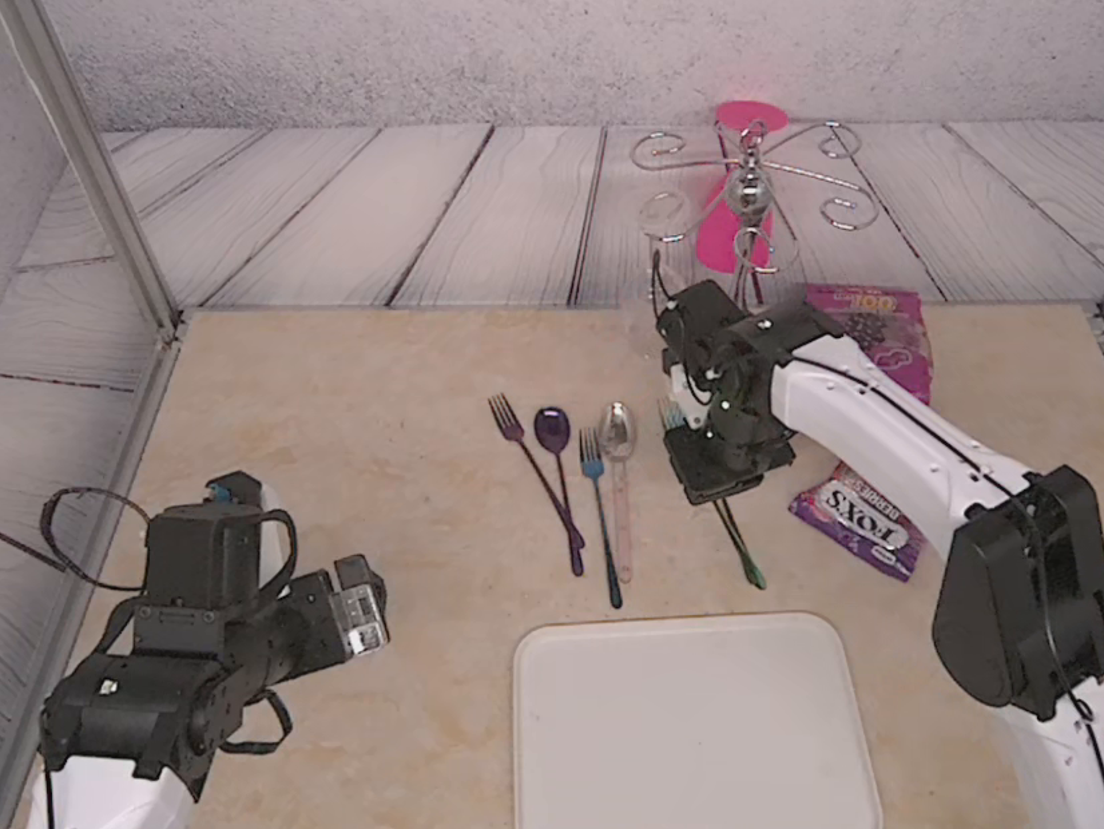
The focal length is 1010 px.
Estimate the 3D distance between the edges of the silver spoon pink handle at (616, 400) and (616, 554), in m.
0.170
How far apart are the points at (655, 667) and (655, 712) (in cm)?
4.1
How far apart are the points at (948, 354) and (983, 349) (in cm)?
5.5
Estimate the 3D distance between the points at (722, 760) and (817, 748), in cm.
8.3
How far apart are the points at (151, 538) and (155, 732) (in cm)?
11.4
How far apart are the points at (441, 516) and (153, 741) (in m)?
0.553
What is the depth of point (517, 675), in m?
0.922
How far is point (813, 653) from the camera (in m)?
0.934
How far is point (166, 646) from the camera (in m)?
0.570
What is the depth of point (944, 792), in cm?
86.0
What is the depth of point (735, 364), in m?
0.719
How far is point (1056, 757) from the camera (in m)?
0.605
